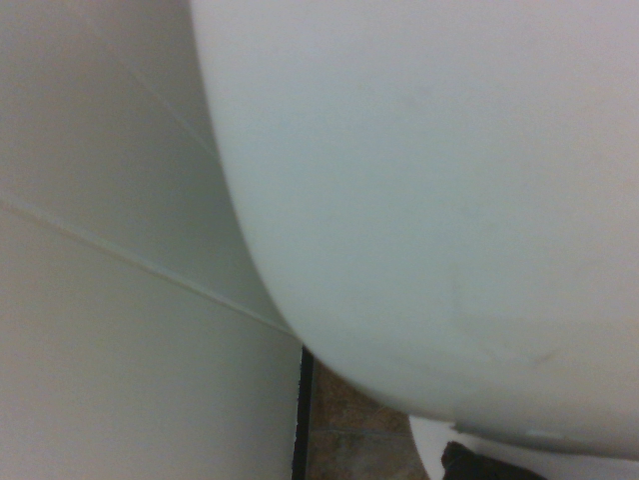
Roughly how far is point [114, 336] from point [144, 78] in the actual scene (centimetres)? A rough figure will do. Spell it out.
Fifteen centimetres.
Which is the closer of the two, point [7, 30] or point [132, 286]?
Point [7, 30].
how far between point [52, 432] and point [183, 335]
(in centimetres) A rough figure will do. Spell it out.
Thirteen centimetres.
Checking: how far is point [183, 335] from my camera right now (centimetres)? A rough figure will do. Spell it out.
Forty-one centimetres.
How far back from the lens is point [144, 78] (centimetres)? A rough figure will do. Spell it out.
Thirty-six centimetres.
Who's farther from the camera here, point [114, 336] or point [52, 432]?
Point [114, 336].
